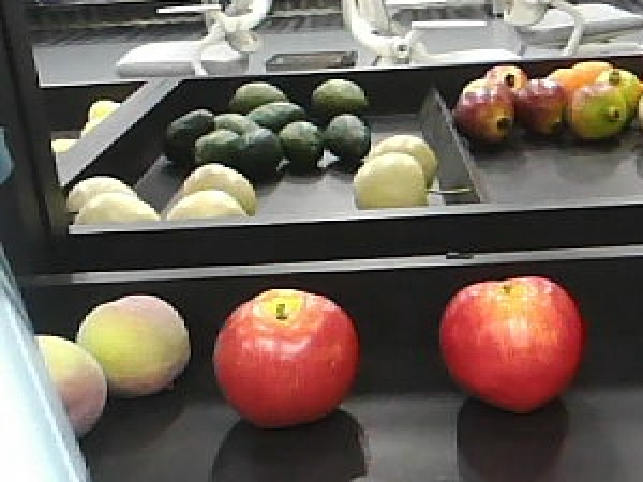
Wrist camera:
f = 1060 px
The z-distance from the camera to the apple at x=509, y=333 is 690 millimetres.
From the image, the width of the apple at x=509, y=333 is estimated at 95 millimetres.
